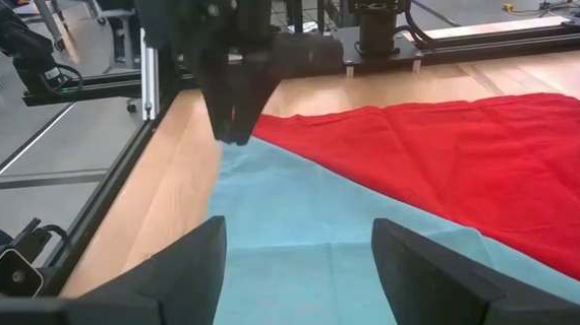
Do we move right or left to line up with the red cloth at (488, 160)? Hmm, right.
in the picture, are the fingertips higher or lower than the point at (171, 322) The fingertips are higher in the picture.
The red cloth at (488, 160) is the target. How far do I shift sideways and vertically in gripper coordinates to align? It's 207 millimetres right and 41 millimetres down.
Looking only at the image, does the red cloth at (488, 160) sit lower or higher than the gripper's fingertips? In the image, the red cloth at (488, 160) appears higher than the gripper's fingertips.
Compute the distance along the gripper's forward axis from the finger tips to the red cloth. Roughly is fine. 220 millimetres ahead.
